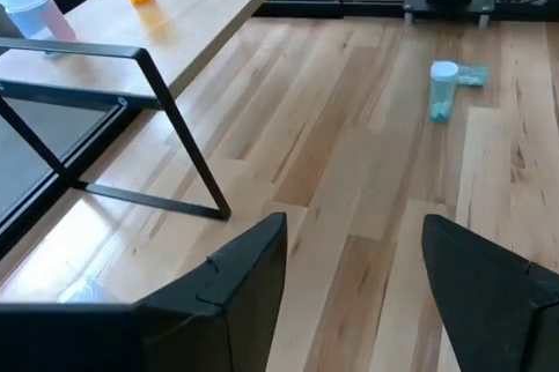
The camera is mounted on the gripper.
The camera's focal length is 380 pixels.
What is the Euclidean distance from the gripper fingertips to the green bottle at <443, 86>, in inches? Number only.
12.1
